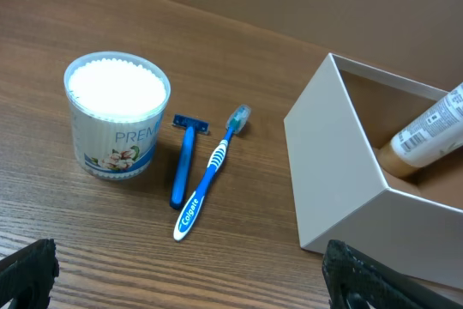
Looking at the fingertips, which is closer: the box near (395,217) or the toothbrush near (237,119)? Tell me briefly.
The nearer one: the box.
Are my finger tips less than 0.47 m off from the blue razor near (195,125)? (Y/N)
Y
